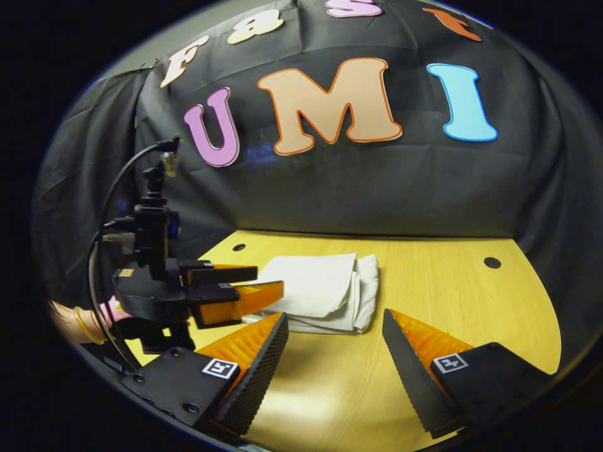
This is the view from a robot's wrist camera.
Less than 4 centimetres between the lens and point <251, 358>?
no
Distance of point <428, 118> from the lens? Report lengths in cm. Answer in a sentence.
It's about 36.6 centimetres away.
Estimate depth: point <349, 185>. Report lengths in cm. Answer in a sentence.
I'd estimate 54.9 centimetres.
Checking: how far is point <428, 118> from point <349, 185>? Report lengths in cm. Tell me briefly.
Somewhere around 31.0 centimetres.
